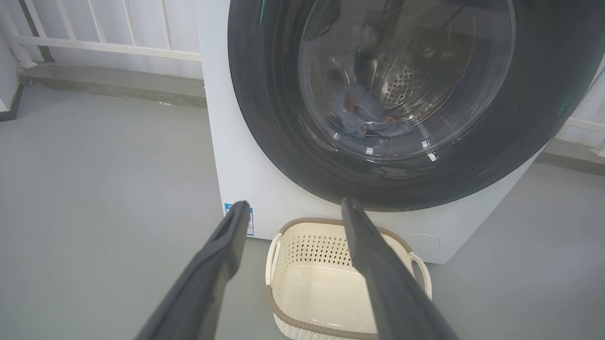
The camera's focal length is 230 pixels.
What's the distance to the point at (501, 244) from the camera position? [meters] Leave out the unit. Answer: 0.693
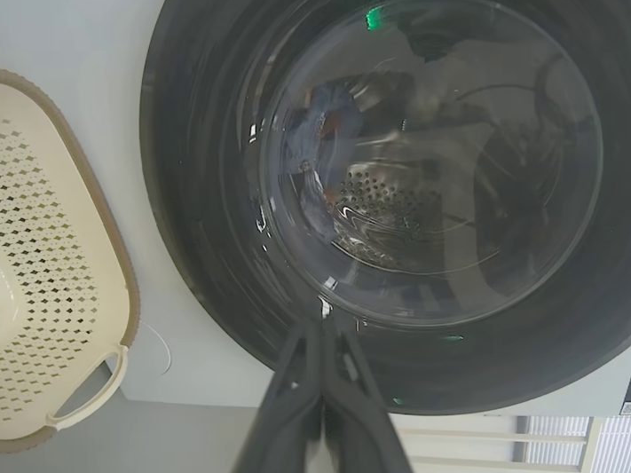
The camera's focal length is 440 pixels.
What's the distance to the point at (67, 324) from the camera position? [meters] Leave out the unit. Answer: 0.500
